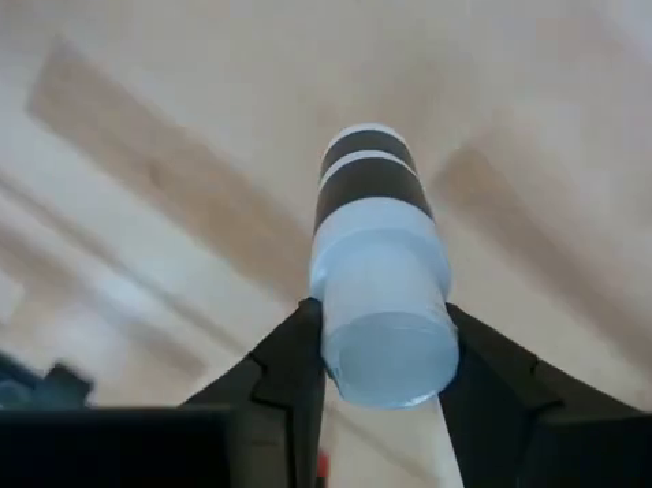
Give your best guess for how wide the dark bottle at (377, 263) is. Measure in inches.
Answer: 1.2 inches
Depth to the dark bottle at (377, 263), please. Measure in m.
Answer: 0.088 metres
